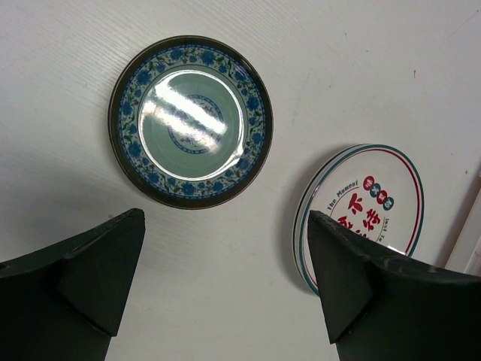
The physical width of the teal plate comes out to 15 cm.
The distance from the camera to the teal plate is 27 cm.
